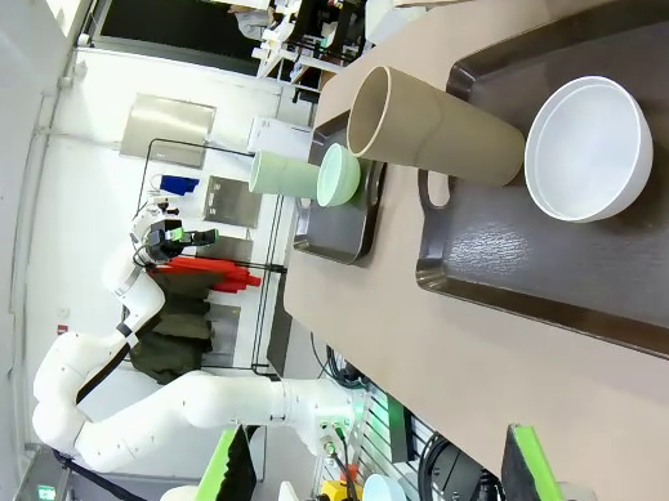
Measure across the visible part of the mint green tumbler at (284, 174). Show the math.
Real span ≈ 7.3 cm
Endpoints: (282, 194), (286, 157)
Span in the image = √((286 - 282)² + (194 - 157)²) = 37 px
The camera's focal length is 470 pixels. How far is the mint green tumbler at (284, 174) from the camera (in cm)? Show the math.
Distance = focal length · real span / span in the image = 470 · 7.3 / 37 = 92.7 cm
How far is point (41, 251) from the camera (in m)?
3.60
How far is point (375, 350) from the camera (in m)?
0.69
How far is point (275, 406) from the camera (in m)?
0.98
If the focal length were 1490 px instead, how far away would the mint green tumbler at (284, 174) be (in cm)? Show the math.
Distance = focal length · real span / span in the image = 1490 · 7.3 / 37 = 294.0 cm
